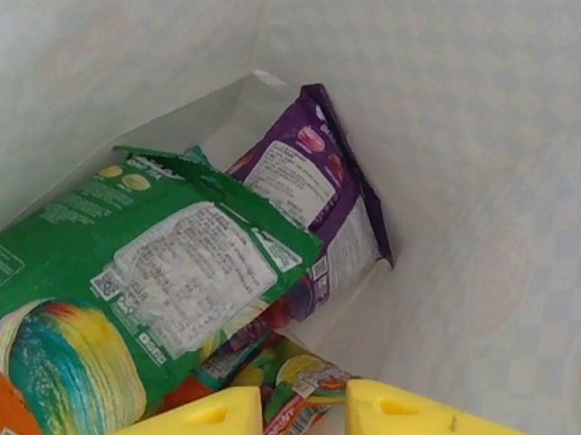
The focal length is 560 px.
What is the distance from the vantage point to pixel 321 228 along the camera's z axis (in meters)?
0.313

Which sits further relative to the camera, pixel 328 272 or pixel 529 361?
pixel 328 272

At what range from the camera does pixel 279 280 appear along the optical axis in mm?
279

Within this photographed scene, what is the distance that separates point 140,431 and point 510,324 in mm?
168

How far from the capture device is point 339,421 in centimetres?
29.0

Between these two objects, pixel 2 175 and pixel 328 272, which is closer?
pixel 2 175

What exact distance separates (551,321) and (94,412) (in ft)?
0.579

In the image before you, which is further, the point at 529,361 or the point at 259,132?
the point at 259,132

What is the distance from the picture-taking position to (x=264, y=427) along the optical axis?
10.56 inches

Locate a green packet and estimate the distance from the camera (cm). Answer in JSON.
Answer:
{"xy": [128, 286], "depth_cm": 25.5}

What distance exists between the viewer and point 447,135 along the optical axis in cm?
27.5

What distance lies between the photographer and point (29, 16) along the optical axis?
17.8 cm

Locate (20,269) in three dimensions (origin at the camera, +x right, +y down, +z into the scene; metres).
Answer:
(-0.118, 0.023, 0.245)

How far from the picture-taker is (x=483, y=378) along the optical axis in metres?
0.209

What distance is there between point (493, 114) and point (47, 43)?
18.2 cm

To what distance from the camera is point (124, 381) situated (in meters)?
0.237

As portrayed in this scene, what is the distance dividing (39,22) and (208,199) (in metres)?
0.125

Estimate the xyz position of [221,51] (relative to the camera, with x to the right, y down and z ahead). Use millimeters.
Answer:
(-38, -91, 304)
